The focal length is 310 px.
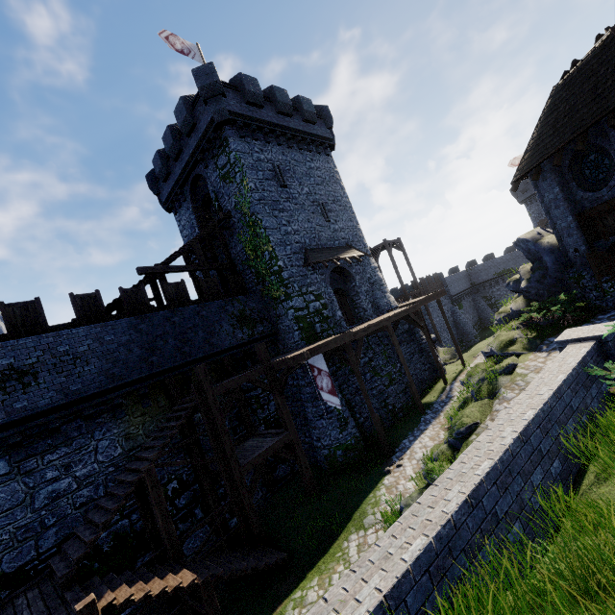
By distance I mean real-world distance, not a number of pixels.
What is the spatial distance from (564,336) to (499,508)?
563 cm

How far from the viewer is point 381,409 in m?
18.0

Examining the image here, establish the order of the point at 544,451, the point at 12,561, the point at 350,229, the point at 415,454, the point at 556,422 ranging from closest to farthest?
the point at 544,451
the point at 556,422
the point at 12,561
the point at 415,454
the point at 350,229

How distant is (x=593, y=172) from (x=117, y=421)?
73.3ft

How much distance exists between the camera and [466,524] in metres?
3.46

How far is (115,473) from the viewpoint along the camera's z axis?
1159 centimetres

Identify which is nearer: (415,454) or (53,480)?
(53,480)

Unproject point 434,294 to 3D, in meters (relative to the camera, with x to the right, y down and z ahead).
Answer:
(9.43, -0.96, 22.78)

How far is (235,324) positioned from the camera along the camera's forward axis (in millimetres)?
16828

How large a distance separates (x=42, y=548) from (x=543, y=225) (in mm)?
59998

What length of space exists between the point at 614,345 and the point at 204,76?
21.6 m

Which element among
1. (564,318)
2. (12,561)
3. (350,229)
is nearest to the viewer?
(12,561)

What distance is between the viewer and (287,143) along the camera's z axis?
21281 mm

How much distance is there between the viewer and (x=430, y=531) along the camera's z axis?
325cm

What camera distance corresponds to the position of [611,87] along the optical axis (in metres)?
11.2

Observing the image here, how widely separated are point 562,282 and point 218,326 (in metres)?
17.9

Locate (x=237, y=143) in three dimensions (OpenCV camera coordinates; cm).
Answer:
(-415, -975, 1830)

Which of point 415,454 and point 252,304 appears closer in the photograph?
point 415,454

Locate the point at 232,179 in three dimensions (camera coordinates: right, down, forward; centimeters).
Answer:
(-454, -772, 1852)

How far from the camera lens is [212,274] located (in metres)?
22.6

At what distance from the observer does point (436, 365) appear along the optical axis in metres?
20.4

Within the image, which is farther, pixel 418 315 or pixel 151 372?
pixel 418 315

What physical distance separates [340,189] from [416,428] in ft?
58.1
